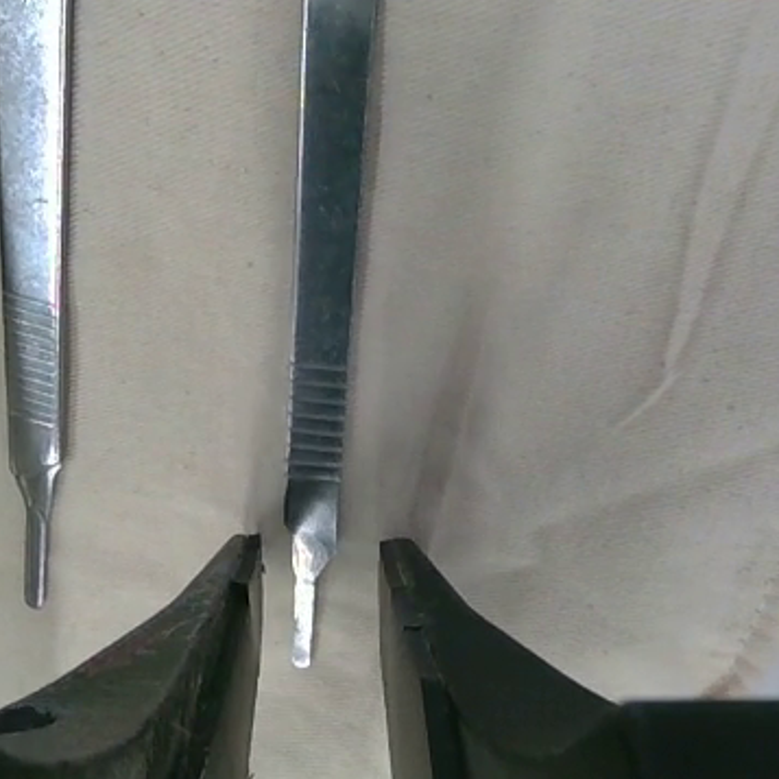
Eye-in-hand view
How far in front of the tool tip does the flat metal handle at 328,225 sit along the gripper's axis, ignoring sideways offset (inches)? 0.7 in
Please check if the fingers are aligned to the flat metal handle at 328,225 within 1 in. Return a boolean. false
